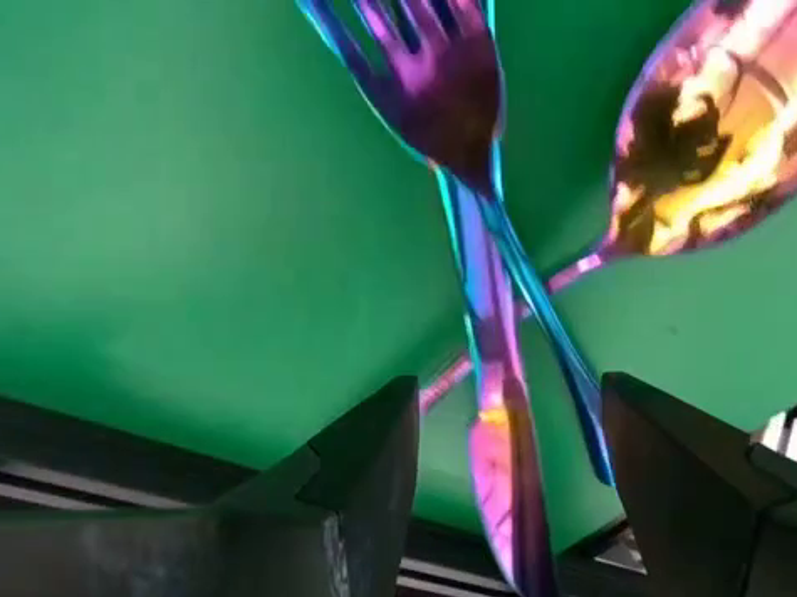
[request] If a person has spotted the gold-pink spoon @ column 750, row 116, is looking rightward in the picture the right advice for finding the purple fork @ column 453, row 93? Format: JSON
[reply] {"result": "no"}
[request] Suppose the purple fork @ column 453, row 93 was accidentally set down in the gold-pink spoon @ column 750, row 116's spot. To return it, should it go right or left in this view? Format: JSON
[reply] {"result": "left"}
